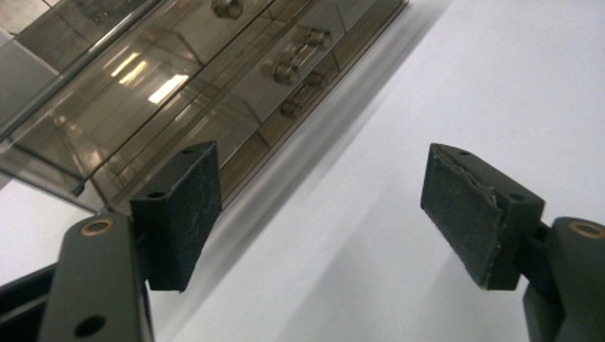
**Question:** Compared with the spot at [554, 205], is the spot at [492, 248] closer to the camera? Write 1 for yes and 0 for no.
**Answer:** 1

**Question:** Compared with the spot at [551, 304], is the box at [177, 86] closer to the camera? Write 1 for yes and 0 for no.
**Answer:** 0

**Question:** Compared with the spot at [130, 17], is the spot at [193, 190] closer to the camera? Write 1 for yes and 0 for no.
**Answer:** 1

